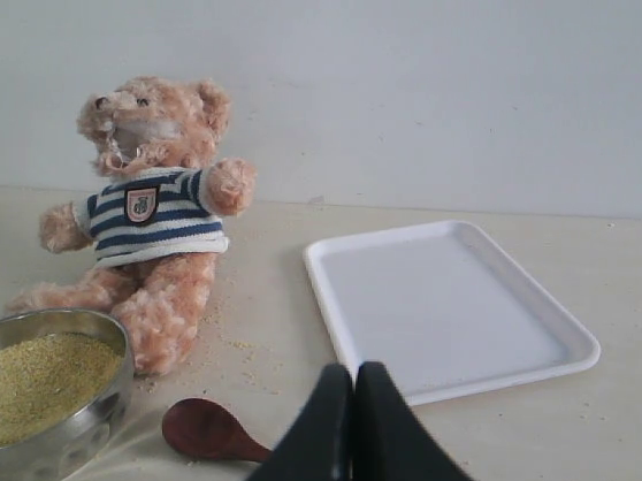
Should a hand pushing the spoon @ (201, 430) toward the gripper rest on its right side, camera's view? no
If the gripper's shell got scuffed by the spoon @ (201, 430), which side, right or left in the camera's view, would the scuff least likely be on? right
